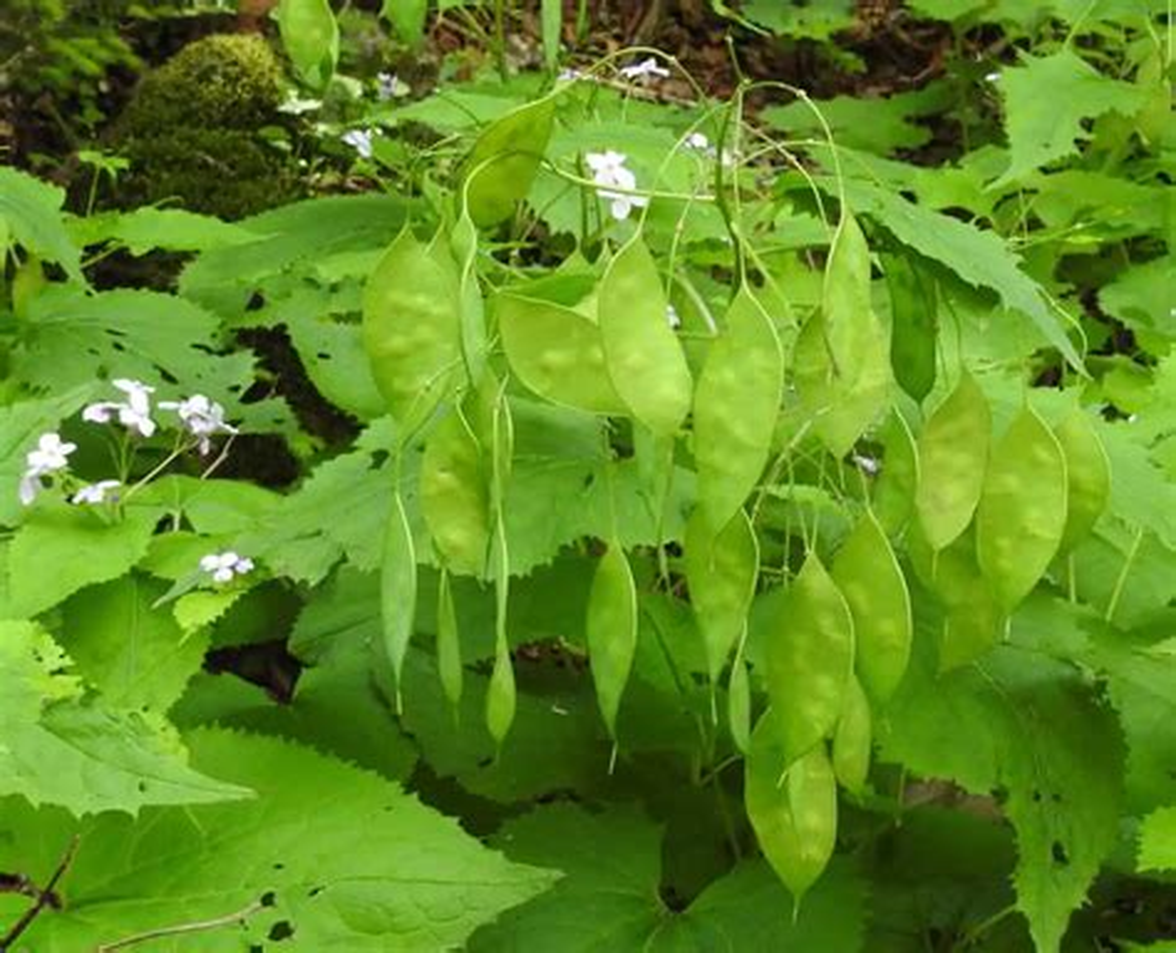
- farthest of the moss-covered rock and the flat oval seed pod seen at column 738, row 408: The moss-covered rock
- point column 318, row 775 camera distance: 68.7 centimetres
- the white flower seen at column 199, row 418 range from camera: 83.3 centimetres
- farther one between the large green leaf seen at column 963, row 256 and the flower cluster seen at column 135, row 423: The flower cluster
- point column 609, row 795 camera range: 75.0 centimetres
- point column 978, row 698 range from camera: 67.9 centimetres
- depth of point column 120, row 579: 74.3 centimetres
